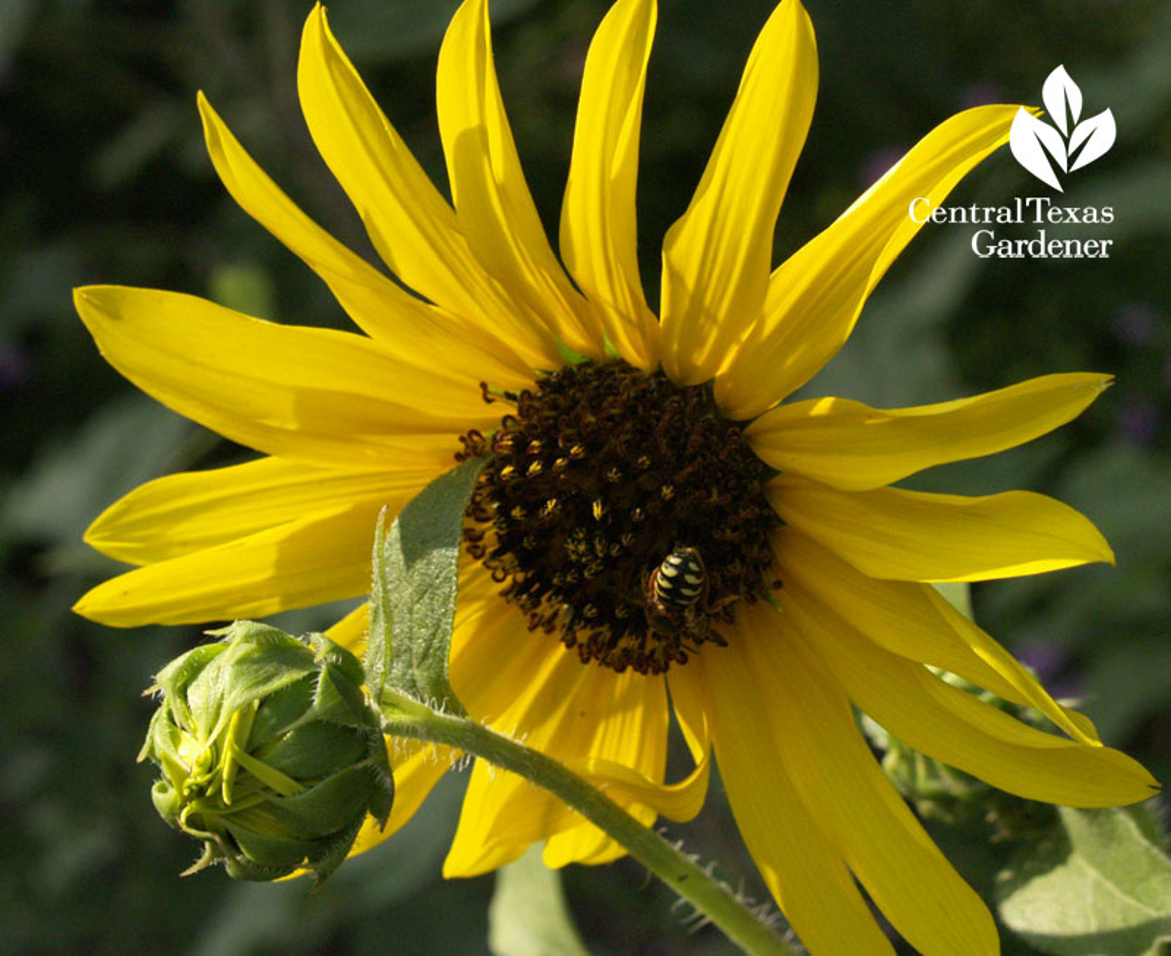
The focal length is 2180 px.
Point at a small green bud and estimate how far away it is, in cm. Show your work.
Position in the image: (268, 753)
Endpoints: (215, 633), (324, 879)
Apparent size = √((324 − 215)² + (879 − 633)²) = 269 px
Real size ≈ 2.4 cm
Distance = focal length × real size ÷ apparent size = 2180 × 2.4 ÷ 269 = 19.4 cm
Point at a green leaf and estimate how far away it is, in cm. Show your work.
Position in the image: (419, 593)
Endpoints: (401, 693), (442, 476)
Apparent size = √((442 − 401)² + (693 − 476)²) = 221 px
Real size ≈ 2.0 cm
Distance = focal length × real size ÷ apparent size = 2180 × 2.0 ÷ 221 = 19.7 cm
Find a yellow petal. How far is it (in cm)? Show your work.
Position in the image: (275, 379)
Endpoints: (82, 318), (489, 426)
Apparent size = √((489 − 82)² + (426 − 318)²) = 421 px
Real size ≈ 4.4 cm
Distance = focal length × real size ÷ apparent size = 2180 × 4.4 ÷ 421 = 22.8 cm
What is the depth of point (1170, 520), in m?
0.334
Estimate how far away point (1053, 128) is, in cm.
28.0
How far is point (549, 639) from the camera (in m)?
0.251
